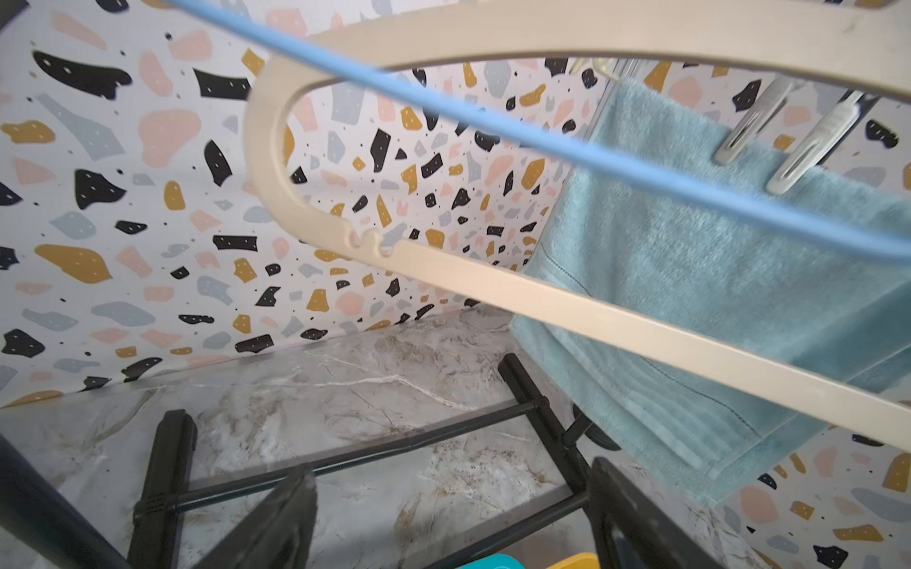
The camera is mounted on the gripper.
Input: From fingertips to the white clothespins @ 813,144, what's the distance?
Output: 32.0 centimeters.
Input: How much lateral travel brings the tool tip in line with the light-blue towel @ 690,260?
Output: 21.6 centimeters to the right.
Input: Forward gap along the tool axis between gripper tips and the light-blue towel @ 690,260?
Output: 20.6 centimeters.
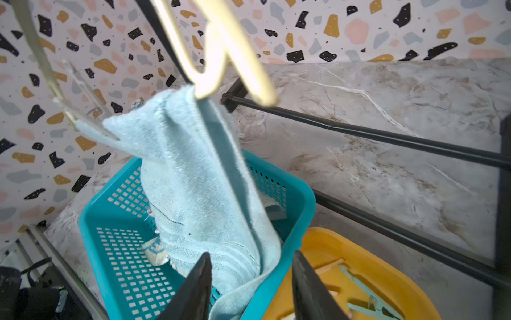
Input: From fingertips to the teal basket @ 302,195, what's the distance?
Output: 14.7 centimeters.
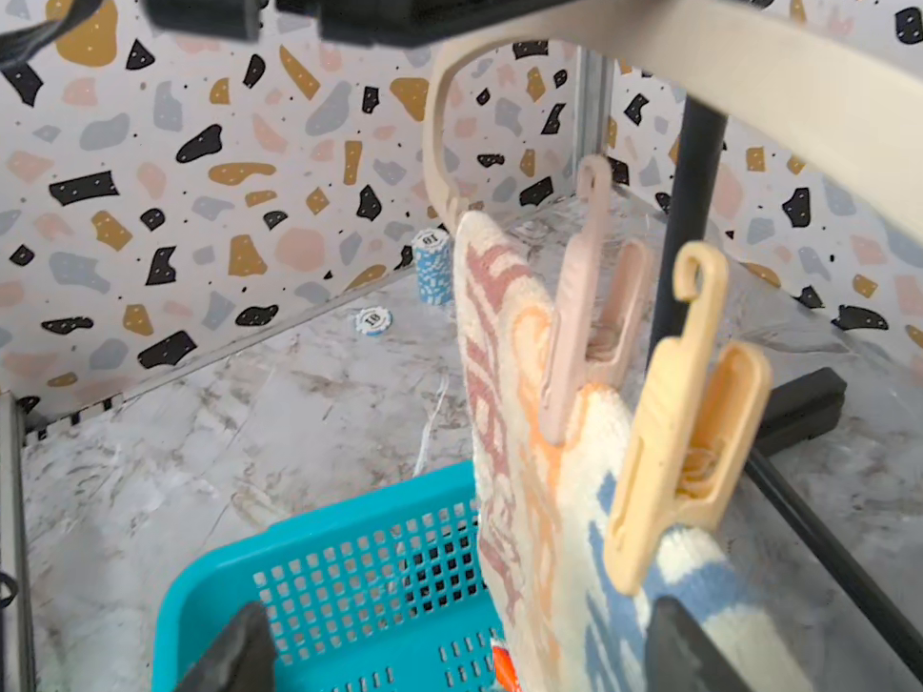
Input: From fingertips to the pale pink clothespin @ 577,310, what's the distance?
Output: 8.3 centimeters.
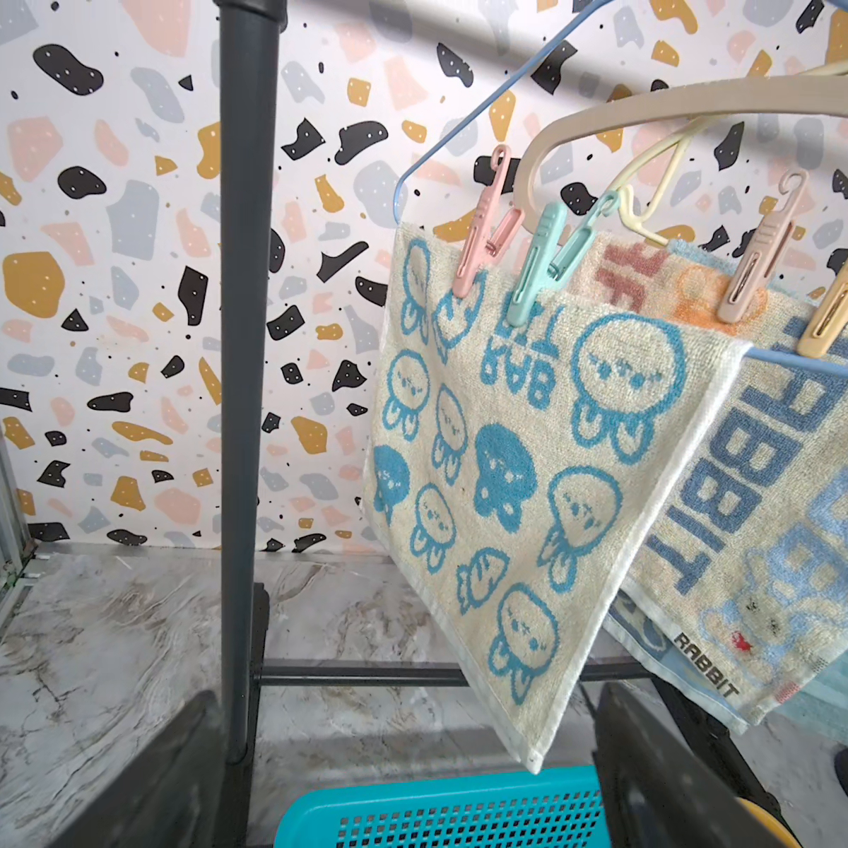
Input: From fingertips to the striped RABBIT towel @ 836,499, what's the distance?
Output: 29.2 centimeters.
